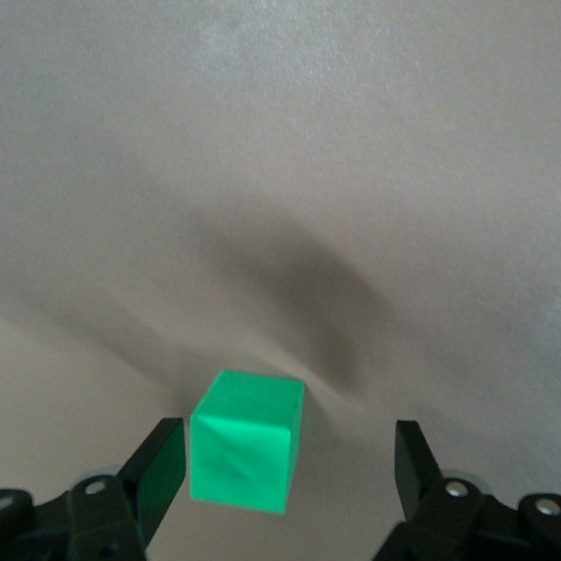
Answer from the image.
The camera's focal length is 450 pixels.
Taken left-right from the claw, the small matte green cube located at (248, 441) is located 1.1 cm to the left.
